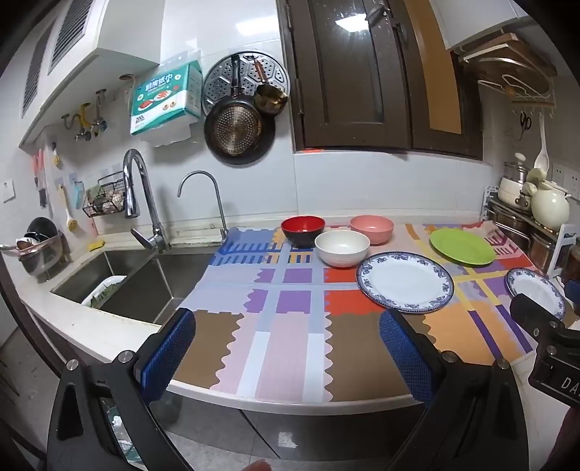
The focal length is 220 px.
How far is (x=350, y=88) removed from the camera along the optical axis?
54.3 centimetres

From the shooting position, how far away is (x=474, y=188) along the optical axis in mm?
568

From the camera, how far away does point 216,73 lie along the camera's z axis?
503 mm

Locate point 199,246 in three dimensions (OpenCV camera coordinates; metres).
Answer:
(-0.289, 0.001, 0.695)

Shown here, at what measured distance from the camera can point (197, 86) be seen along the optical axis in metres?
0.497

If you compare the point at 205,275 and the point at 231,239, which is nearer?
the point at 205,275

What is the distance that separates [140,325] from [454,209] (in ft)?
3.147

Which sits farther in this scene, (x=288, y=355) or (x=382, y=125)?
(x=382, y=125)

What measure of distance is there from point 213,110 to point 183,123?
0.094 m

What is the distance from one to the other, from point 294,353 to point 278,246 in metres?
0.351

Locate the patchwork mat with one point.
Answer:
[286,344]

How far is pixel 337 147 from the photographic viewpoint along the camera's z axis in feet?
2.044

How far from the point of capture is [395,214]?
0.646 m

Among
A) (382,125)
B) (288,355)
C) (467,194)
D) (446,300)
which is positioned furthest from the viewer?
(467,194)

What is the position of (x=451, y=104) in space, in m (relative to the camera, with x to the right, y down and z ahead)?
(0.591, -0.513, 0.512)

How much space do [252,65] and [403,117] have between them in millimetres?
461

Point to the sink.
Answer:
(152, 283)

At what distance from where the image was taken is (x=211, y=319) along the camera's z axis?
14.51 inches

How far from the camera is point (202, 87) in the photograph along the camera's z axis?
0.527m
